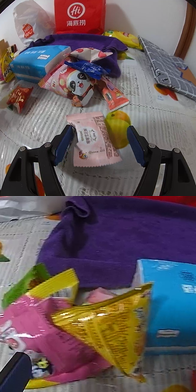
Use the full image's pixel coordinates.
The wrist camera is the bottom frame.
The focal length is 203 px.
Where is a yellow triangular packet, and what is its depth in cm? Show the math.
Location: (111, 325)
Endpoints: (54, 324), (146, 332)
Size in pixels = sqrt((146 - 54)**2 + (332 - 324)**2) = 92 px
True size ~ 6.5 cm
Depth = focal length * true size / size in pixels = 203 * 6.5 / 92 = 14.3 cm
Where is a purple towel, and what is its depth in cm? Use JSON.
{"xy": [151, 233], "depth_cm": 33.4}
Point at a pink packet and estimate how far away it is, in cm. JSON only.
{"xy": [39, 335], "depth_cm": 13.5}
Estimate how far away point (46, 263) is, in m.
0.22
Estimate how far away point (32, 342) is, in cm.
13.5
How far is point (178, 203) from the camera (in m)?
0.37
